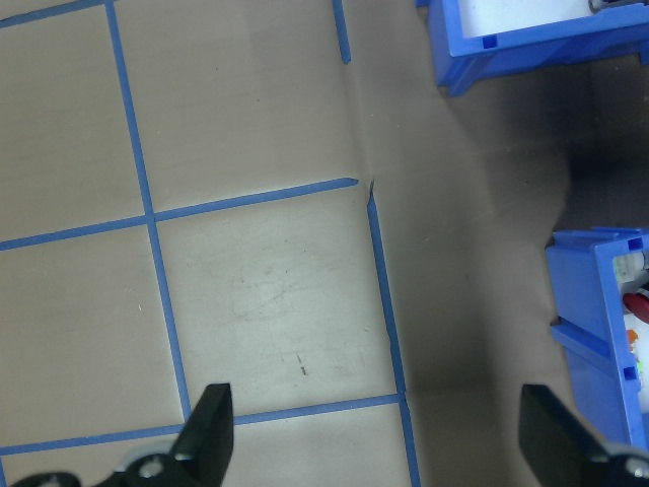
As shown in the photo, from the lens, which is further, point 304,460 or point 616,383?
point 304,460

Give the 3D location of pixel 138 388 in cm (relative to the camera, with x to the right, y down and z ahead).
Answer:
(-21.6, 16.3, 53.1)

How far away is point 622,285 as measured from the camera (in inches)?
18.17

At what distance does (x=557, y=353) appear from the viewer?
1.608 ft

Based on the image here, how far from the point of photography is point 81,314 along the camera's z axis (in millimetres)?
531

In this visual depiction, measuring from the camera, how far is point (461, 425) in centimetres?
50.3

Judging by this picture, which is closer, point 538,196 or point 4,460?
point 538,196

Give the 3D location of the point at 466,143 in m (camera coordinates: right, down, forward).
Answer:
(0.142, -0.104, 0.484)

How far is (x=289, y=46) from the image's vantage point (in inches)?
19.39

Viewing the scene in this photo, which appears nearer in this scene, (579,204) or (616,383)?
(616,383)

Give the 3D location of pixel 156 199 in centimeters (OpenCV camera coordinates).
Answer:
(-18.9, -4.9, 51.5)

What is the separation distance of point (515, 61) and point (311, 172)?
0.719 feet

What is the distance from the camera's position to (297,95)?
1.624ft

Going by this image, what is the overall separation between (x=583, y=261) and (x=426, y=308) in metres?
0.161

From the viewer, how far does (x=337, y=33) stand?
0.487m

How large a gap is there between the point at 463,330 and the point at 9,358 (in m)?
0.517

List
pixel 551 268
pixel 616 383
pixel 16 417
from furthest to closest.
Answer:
1. pixel 16 417
2. pixel 551 268
3. pixel 616 383

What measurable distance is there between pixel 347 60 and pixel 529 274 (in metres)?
0.292

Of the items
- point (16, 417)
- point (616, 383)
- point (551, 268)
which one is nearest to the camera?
point (616, 383)

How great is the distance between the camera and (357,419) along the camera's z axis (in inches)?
20.18

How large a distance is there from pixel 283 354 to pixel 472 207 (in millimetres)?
256

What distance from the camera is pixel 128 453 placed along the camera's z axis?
0.536 metres

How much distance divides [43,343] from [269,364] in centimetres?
26.4
